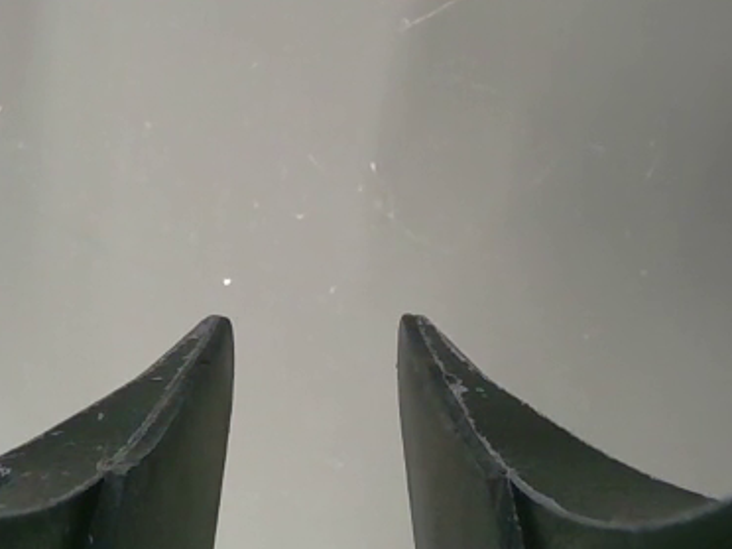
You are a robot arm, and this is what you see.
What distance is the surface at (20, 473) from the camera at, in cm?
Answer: It's roughly 7.7cm from the lens.
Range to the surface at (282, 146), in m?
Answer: 0.254m.
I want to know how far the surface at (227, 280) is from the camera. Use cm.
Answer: About 28.5cm.
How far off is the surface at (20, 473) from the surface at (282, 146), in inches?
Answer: ~7.4in
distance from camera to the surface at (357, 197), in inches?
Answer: Roughly 9.6in.
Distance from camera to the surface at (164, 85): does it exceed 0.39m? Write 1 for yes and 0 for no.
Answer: 0
